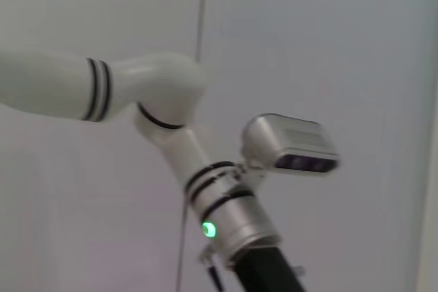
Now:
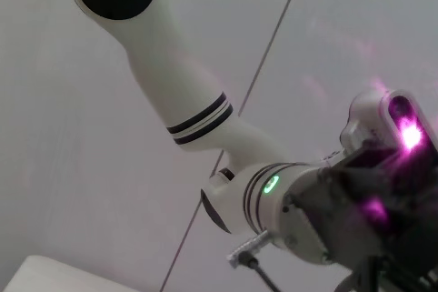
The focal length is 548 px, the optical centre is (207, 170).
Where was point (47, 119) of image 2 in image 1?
[14, 188]
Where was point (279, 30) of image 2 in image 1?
[208, 35]
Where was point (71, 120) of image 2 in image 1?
[37, 182]
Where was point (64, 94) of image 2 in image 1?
[23, 159]
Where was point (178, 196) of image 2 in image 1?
[163, 221]
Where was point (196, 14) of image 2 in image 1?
[124, 44]
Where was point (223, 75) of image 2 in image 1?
hidden
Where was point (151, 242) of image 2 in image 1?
[151, 273]
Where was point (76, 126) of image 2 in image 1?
[44, 186]
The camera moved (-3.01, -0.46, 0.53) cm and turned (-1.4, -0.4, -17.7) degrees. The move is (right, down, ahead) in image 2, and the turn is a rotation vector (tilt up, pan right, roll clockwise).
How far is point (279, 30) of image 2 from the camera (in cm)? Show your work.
Same point in image 1: (208, 35)
Lens distortion: small
Corrected for the turn = (208, 35) rotated by (1.4, 0.4, 17.7) degrees = (255, 28)
Disparity in x = 255 - 279 = -24 px
Pixels from centre = 255 - 207 = 48 px
Depth = (focal length * move right - pixels from centre * move ahead) / disparity = (548 * (-3.01) - 48 * 0.53) / (-24) = (-1649.48 - 25.44) / (-24) = -1674.92 / (-24) = 69.8 cm
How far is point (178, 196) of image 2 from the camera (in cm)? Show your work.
Same point in image 1: (163, 221)
Lens distortion: small
Corrected for the turn = (163, 221) rotated by (1.4, 0.4, 17.7) degrees = (156, 193)
Disparity in x = 156 - 178 = -22 px
Pixels from centre = 156 - 207 = -51 px
Depth = (focal length * move right - pixels from centre * move ahead) / disparity = (548 * (-3.01) - (-51) * 0.53) / (-22) = (-1649.48 - (-27.03)) / (-22) = -1622.45 / (-22) = 73.7 cm
